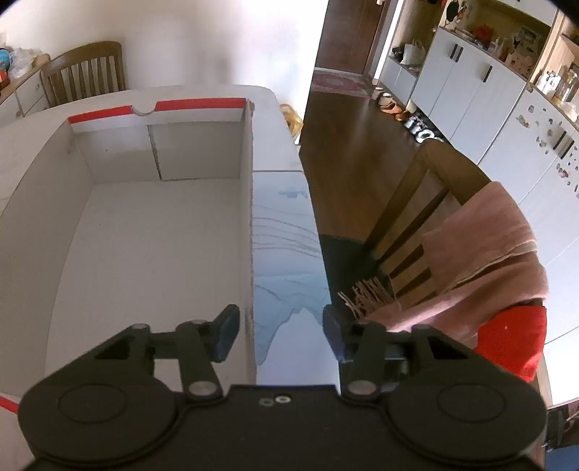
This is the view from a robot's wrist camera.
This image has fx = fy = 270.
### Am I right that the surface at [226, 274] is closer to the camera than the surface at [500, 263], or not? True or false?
True.

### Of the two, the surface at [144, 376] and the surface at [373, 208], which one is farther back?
The surface at [373, 208].

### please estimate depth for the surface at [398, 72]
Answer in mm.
Approximately 1794 mm.

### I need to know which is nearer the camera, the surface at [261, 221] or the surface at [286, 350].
The surface at [286, 350].

